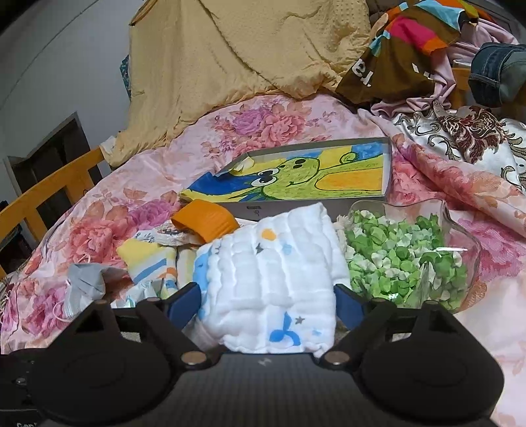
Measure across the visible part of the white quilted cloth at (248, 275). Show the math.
True span: about 10.8 cm
Edges: (193, 273), (350, 281)
Apparent span = sqrt((350 - 193)^2 + (281 - 273)^2) = 157 px
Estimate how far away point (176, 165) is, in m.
0.652
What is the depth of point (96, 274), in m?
0.226
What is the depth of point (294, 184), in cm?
42.8
